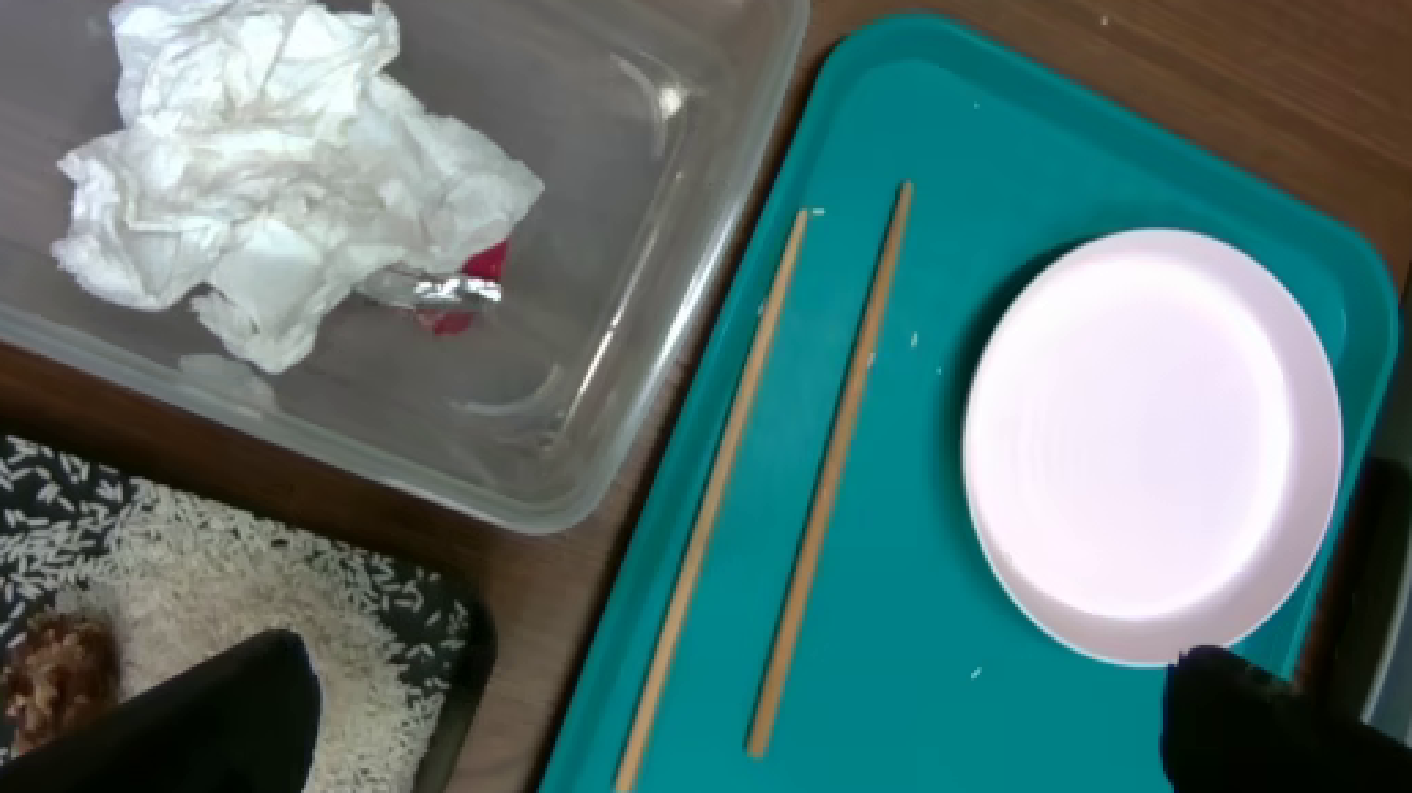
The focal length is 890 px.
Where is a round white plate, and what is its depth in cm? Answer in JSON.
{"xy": [1153, 447], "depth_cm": 39.5}
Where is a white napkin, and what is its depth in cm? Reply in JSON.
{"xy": [283, 181], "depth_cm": 26.8}
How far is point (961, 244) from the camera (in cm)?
37.9
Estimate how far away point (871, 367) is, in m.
0.368
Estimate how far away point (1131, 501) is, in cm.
39.2
